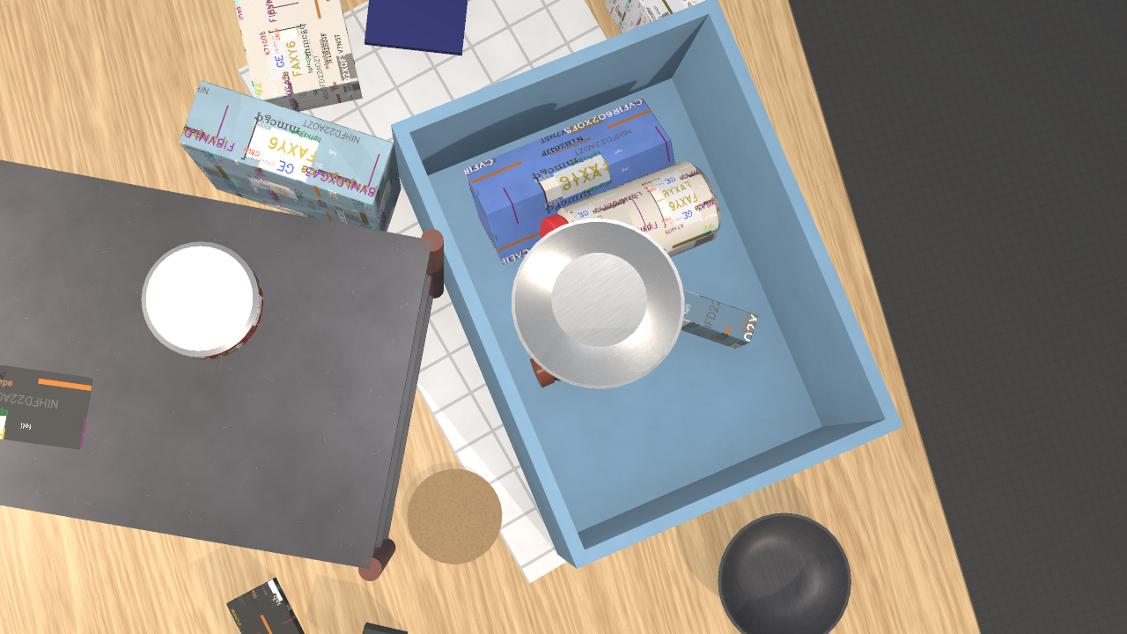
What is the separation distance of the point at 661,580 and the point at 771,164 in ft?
1.410

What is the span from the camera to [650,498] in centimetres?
148.2

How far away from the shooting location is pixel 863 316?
1.520 m

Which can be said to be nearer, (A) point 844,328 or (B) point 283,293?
(B) point 283,293

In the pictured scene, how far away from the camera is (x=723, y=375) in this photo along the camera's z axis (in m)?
1.500

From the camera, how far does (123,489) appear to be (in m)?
1.134

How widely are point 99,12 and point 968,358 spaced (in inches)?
54.09

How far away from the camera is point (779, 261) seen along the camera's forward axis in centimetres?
141.1

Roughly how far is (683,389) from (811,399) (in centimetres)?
12.6

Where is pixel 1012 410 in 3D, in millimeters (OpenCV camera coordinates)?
(671, 140, 2287)

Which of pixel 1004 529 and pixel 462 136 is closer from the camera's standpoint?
pixel 462 136

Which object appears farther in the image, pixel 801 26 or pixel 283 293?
pixel 801 26

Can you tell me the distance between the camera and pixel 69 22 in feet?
4.884

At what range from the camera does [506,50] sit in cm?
151.8

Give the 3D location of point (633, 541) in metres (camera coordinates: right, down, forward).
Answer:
(0.058, 0.185, 1.260)

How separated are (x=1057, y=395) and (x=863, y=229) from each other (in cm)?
38.3

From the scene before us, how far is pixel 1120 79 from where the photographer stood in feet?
7.716
